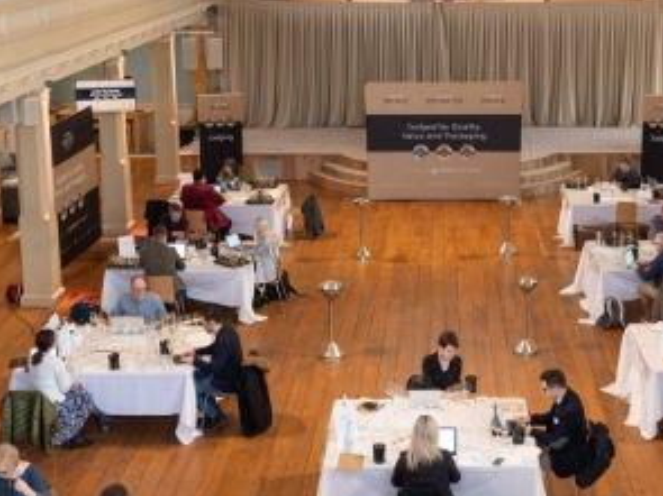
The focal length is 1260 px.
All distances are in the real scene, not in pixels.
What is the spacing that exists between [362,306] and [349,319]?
577 millimetres

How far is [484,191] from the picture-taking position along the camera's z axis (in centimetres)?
2251

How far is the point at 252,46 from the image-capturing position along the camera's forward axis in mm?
26541

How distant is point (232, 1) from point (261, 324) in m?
11.7

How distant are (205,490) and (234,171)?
10353 millimetres

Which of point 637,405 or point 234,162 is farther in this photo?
point 234,162

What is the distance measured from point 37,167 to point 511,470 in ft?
28.4

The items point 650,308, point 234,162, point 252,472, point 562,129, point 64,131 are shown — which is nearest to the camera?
point 252,472

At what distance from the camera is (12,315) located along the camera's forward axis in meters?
16.7

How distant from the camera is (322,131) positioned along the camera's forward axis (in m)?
26.9

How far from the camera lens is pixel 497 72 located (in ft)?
86.7

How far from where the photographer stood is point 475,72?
26432 millimetres

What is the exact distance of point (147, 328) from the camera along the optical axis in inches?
519

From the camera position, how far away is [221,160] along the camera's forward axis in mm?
22682

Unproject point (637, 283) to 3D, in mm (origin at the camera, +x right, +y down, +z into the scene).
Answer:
(3762, 447, 15309)

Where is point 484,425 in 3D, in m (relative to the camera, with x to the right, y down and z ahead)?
(1.26, 1.46, 10.38)

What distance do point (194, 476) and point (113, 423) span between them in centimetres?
165

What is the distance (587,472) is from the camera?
1043 cm

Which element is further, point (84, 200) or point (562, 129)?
point (562, 129)

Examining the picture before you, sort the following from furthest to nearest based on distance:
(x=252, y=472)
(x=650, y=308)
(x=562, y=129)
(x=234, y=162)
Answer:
1. (x=562, y=129)
2. (x=234, y=162)
3. (x=650, y=308)
4. (x=252, y=472)

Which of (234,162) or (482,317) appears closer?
(482,317)

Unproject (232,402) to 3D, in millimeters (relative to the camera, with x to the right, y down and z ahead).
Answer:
(-1029, 1629, 13525)

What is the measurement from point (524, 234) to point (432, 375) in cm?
930
